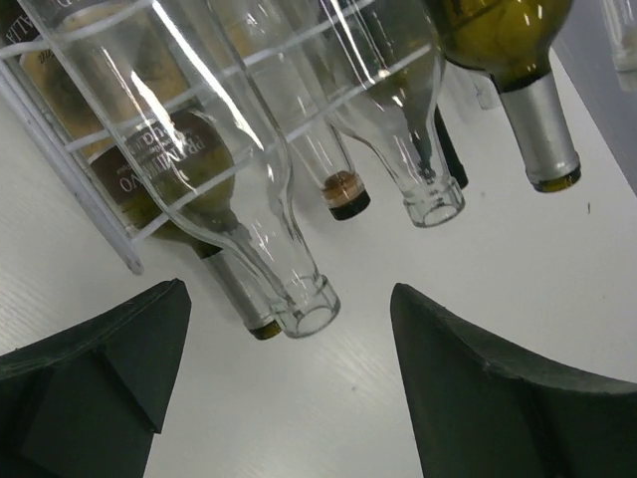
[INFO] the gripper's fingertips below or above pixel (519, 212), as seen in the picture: below
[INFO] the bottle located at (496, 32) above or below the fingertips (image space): above
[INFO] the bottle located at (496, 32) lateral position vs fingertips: 10.3 cm right
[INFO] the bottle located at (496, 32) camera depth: 21.9 cm
